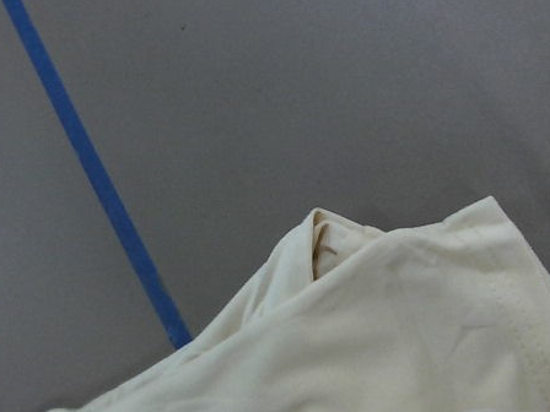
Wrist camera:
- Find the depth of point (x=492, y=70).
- 224 mm
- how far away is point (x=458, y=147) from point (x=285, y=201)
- 78 mm
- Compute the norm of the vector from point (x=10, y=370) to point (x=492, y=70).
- 266 mm
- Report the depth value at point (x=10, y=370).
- 293 mm
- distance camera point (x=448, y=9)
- 231 mm
